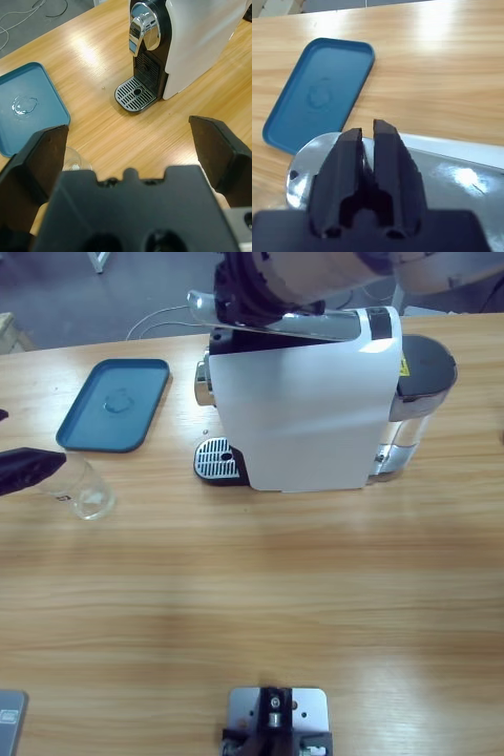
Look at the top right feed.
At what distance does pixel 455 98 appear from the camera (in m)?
0.367

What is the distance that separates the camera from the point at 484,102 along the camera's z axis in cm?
35.0

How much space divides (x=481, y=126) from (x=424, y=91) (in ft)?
0.317

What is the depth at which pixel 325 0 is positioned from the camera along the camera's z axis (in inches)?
70.86

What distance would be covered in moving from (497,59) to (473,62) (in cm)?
3.0

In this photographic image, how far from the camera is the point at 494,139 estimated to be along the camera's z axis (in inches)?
12.85

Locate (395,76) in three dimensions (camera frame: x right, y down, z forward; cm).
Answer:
(2.7, -7.7, 41.9)

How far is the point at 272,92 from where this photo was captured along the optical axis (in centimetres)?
51.4

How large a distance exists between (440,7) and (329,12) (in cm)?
22.5

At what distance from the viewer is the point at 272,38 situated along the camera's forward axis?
1.904 ft

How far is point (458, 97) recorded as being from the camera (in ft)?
1.201

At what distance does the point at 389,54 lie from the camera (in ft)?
1.447

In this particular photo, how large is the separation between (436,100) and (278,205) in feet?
0.976

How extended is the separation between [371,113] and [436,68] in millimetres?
115

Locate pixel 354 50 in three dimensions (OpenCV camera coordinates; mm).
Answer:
(-42, -133, 471)

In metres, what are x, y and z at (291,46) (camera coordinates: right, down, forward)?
(-0.180, -0.165, 0.546)

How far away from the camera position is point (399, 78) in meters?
0.415

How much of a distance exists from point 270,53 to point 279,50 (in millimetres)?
24
